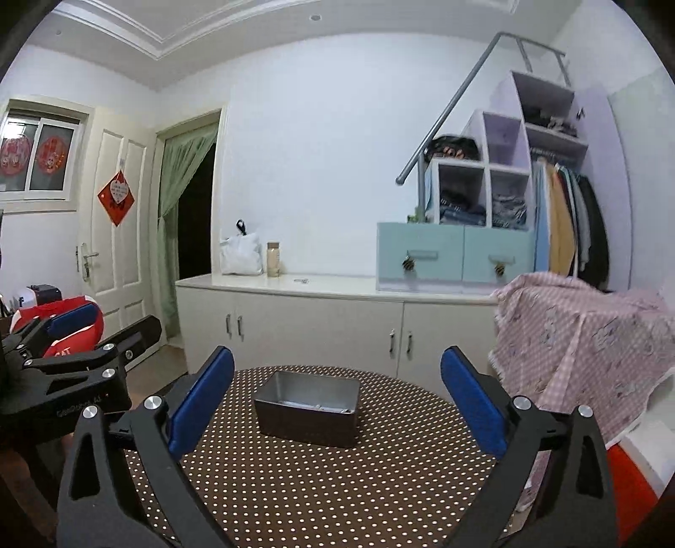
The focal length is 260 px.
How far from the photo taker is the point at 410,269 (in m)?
1.037

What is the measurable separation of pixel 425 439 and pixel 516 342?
75.8cm

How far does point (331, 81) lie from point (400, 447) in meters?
1.825

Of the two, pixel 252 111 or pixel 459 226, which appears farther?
pixel 252 111

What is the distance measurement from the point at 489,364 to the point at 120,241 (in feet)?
7.904

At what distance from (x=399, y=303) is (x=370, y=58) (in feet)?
5.126

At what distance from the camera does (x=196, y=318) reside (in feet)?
3.923

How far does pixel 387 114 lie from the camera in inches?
51.55

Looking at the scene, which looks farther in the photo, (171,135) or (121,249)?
(171,135)

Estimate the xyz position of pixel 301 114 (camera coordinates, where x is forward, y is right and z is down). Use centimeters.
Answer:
(141.4, -22.2, -101.6)

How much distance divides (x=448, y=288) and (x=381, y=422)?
80.3 cm

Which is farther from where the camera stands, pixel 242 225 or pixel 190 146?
pixel 190 146

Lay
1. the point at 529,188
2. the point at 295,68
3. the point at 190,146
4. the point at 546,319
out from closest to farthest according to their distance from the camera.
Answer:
the point at 546,319 → the point at 529,188 → the point at 295,68 → the point at 190,146

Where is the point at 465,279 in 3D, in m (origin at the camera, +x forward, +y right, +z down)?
(1.015, 0.544, 0.015)

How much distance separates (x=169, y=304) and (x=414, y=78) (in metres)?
2.669

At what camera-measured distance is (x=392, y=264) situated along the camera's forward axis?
106.6 centimetres

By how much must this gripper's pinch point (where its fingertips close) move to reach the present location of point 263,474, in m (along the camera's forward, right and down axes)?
(0.117, -0.092, 0.209)

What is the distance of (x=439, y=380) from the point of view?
0.982m

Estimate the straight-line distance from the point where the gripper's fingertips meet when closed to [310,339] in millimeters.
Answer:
980

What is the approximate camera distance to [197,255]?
216.2 centimetres

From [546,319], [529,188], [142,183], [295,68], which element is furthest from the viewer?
[142,183]

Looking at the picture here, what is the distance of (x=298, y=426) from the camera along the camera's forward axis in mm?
311

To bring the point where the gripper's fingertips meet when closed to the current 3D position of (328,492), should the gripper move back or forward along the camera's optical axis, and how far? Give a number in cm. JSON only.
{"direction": "forward", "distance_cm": 9.7}

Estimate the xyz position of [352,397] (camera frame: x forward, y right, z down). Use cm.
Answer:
(38.8, 2.5, 19.5)

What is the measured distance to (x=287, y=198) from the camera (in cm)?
148.7

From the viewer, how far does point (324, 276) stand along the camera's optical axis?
1.460m

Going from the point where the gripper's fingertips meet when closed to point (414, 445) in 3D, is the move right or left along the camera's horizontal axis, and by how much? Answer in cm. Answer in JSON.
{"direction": "right", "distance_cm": 11.0}
